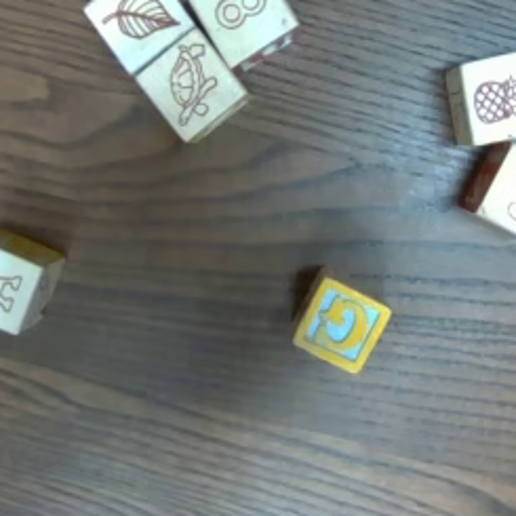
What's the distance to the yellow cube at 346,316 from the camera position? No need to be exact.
Close to 27cm.
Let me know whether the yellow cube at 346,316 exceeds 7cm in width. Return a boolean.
False
